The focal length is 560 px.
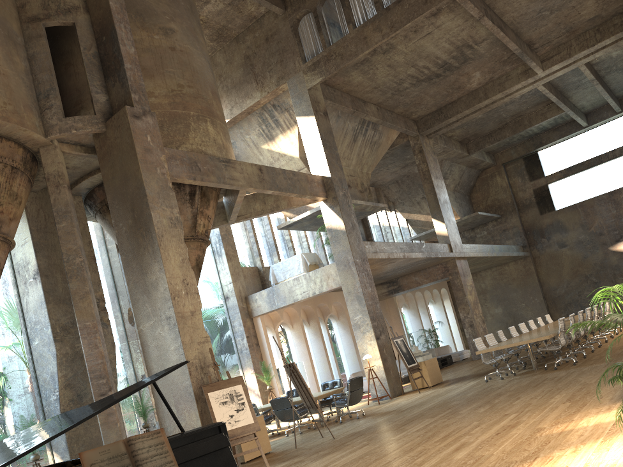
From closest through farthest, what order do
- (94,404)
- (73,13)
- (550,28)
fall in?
(94,404) → (73,13) → (550,28)

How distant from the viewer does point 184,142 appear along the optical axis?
12.3 m

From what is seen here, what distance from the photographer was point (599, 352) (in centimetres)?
1280

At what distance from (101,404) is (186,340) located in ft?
22.2

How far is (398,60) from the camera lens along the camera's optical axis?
17308 mm

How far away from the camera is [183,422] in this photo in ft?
29.4

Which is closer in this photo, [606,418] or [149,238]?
[606,418]

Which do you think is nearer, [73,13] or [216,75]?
[73,13]

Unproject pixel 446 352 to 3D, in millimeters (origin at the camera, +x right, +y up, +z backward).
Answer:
(5615, -4933, -22938)

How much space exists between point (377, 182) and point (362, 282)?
12529 mm

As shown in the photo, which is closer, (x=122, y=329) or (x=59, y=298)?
(x=59, y=298)

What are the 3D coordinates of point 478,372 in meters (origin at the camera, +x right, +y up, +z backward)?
(4.71, -3.90, -15.49)

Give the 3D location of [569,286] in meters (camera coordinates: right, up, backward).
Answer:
(12.60, -2.59, -27.48)

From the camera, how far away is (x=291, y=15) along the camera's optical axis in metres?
16.6

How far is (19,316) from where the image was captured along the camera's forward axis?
119 feet

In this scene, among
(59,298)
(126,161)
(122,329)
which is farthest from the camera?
(122,329)

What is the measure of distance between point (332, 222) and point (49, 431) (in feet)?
44.0

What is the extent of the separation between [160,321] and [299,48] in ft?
32.8

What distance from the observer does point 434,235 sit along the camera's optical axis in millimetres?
29121

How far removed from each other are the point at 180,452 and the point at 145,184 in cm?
782

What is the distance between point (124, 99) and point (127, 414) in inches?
1408

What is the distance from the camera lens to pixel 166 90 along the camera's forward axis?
1247 centimetres

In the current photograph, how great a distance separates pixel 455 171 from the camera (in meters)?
27.7
